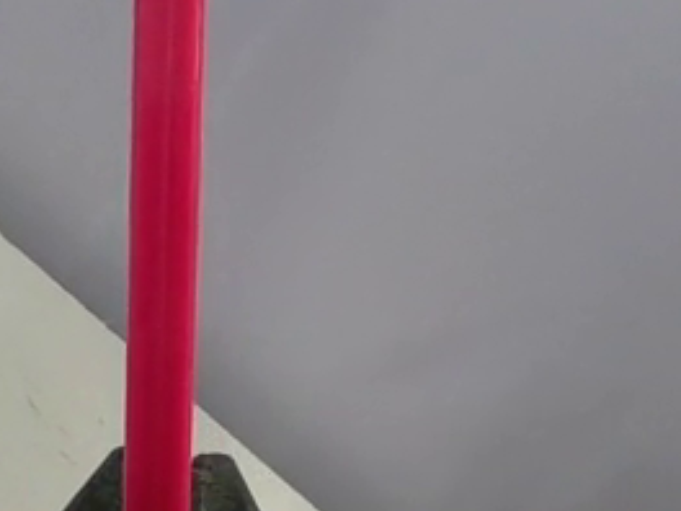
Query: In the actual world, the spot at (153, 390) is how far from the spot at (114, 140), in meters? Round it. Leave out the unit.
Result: 0.73
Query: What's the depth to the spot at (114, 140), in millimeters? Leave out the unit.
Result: 792
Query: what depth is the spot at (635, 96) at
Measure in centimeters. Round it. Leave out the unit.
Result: 78
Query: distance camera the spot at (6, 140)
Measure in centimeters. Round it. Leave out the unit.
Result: 79
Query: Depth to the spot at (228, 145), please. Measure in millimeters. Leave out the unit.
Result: 789
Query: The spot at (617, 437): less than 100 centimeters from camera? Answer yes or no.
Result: Yes.
